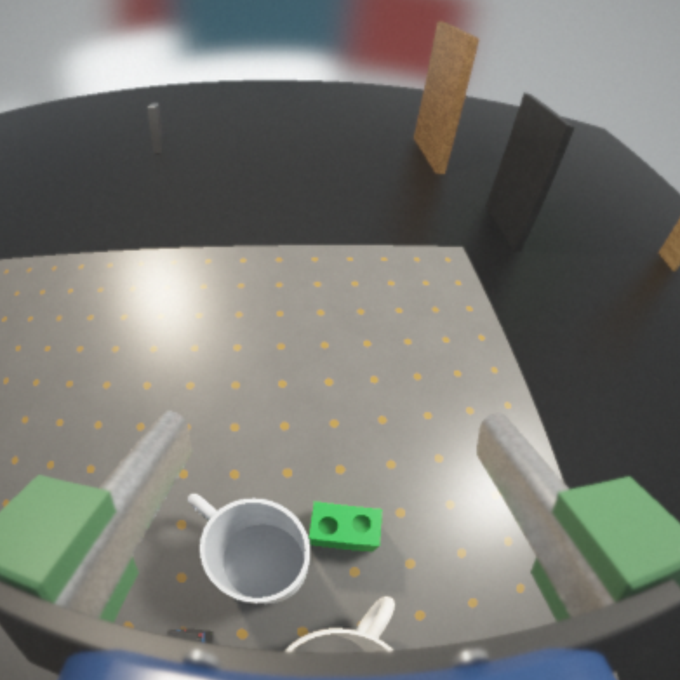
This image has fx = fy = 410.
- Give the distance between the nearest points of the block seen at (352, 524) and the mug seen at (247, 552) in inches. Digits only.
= 0.2
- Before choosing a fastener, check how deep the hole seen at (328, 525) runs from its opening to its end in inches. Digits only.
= 0.4
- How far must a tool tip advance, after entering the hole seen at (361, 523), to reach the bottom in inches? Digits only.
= 0.3
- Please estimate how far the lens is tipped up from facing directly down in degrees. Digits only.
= 38
